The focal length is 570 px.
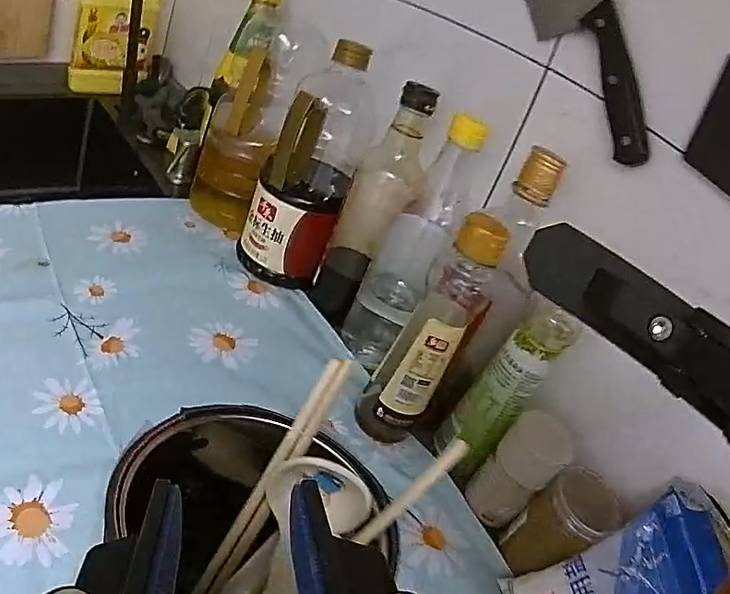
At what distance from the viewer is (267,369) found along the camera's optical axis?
485mm

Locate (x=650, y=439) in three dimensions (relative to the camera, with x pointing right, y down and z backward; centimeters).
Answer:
(22.2, 9.8, -38.6)

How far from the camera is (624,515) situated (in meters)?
0.40

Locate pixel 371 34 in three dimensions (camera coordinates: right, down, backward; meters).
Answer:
(0.019, -0.283, -0.575)

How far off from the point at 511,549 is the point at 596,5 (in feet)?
1.36

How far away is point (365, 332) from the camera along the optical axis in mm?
527

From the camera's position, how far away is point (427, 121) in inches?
19.19

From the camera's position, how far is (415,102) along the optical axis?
0.47 m

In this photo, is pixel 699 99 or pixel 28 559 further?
pixel 699 99

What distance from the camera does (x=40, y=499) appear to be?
0.30 m

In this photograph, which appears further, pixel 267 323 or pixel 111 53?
pixel 111 53

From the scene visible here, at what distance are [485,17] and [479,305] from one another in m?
0.26

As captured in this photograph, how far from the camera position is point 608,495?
390mm

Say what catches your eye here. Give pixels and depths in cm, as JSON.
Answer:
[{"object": "sink", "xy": [15, 147], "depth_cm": 83.3}, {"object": "blue salt bag", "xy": [633, 590], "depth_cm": 32.8}]

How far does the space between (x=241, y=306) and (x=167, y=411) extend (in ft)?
0.53

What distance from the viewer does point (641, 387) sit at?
0.39 meters

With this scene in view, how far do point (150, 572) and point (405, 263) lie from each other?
42.2 centimetres

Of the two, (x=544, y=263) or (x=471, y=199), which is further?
(x=471, y=199)
